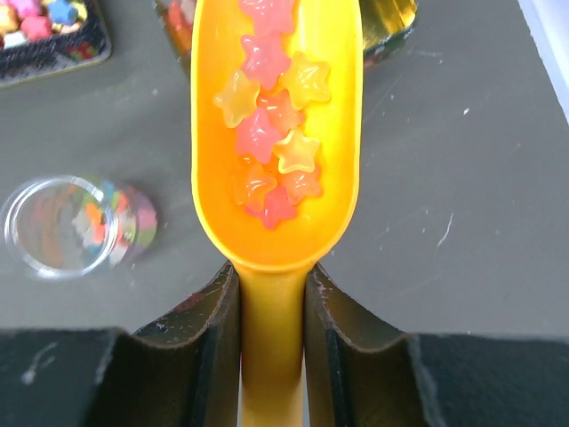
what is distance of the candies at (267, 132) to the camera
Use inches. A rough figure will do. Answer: About 5 inches
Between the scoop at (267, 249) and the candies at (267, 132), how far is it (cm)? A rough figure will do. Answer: About 4 centimetres
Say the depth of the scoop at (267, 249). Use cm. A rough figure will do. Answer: About 11 centimetres
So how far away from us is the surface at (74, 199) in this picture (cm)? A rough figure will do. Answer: About 22 centimetres
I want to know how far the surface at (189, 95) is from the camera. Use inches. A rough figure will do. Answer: About 13 inches
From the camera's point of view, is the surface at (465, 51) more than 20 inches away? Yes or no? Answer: No
